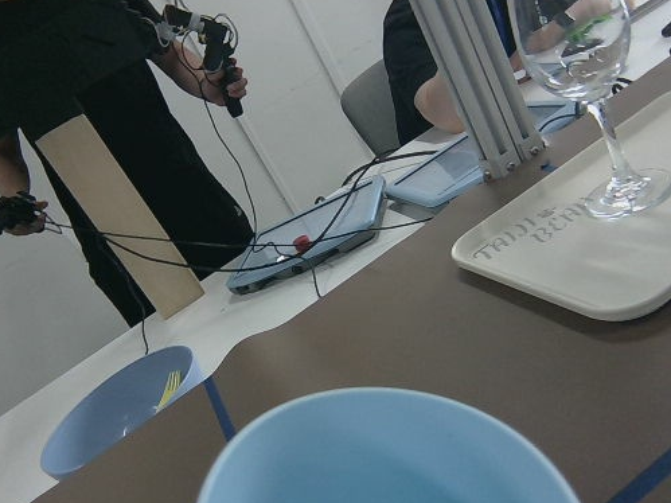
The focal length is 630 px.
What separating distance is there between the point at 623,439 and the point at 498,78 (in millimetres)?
424

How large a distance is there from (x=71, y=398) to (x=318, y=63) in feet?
5.955

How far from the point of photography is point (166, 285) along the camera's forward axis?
116.7 centimetres

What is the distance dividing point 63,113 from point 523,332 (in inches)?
36.22

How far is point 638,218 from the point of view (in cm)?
47.4

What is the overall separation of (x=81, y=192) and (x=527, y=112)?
78.6 centimetres

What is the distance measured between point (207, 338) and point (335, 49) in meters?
1.834

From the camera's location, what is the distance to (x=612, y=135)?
0.488 metres

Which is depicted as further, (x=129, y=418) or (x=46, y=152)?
(x=46, y=152)

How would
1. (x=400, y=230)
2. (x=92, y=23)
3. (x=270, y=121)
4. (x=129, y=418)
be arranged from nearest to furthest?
(x=129, y=418), (x=400, y=230), (x=92, y=23), (x=270, y=121)

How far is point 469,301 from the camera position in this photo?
495mm

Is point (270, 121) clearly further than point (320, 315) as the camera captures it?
Yes

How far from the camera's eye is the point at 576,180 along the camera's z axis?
0.578 m

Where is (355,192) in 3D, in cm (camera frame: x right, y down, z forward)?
(3.7, -10.8, 116.0)

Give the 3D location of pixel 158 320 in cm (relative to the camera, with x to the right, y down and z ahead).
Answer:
(-34.2, 13.4, 119.9)

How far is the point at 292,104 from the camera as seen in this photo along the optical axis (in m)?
2.521

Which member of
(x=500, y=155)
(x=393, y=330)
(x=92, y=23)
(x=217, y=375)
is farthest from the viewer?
(x=92, y=23)

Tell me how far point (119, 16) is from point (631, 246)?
937 mm

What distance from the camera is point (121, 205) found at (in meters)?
1.126

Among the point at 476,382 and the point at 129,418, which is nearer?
the point at 476,382

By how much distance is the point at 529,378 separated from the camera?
38.6 cm

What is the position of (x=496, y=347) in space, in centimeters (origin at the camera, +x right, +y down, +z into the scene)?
(11.1, 6.6, 42.9)

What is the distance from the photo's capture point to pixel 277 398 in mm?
516
